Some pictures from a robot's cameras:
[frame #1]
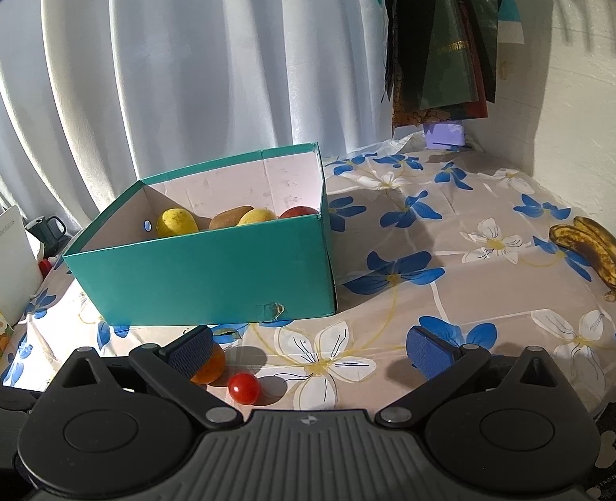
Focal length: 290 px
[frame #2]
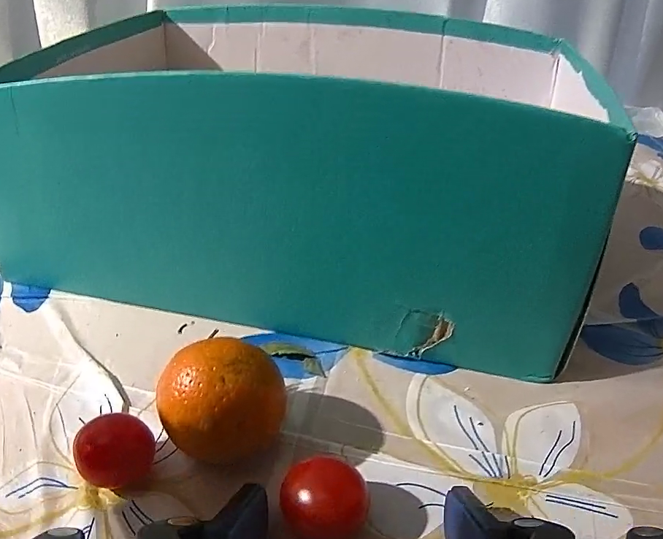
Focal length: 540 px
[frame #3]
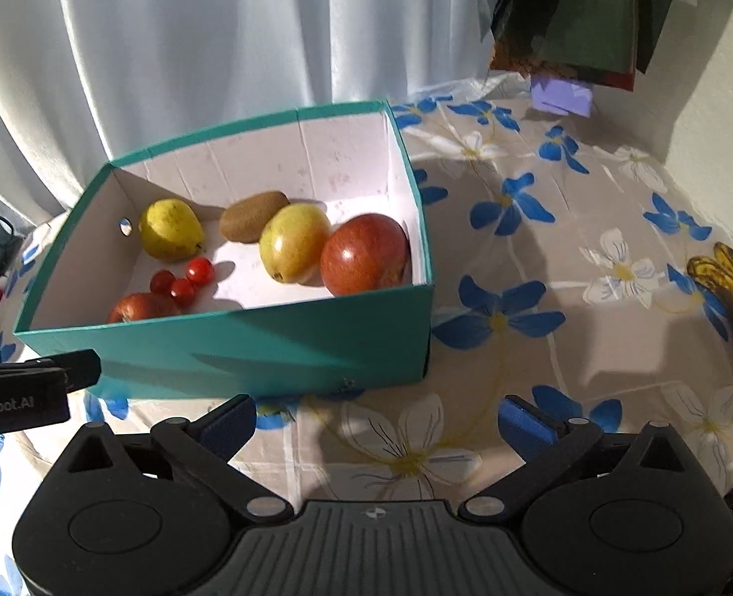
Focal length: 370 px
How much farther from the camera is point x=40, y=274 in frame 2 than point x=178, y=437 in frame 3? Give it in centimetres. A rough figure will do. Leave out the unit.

18

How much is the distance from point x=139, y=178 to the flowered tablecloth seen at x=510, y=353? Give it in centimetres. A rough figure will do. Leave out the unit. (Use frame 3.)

38

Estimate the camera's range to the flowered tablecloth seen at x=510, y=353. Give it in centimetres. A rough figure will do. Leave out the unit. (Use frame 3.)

26

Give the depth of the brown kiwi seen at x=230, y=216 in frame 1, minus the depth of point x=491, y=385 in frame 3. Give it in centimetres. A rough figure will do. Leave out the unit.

16

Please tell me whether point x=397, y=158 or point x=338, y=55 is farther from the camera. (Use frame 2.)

point x=338, y=55

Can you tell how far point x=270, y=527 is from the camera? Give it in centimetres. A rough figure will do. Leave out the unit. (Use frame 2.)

15

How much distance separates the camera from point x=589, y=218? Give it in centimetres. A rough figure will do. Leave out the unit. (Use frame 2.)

16

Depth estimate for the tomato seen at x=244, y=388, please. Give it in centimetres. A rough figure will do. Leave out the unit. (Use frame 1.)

20

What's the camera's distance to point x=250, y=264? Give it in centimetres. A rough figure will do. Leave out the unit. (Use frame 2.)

21

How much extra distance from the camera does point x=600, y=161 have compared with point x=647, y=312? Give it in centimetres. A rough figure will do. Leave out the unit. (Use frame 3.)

14

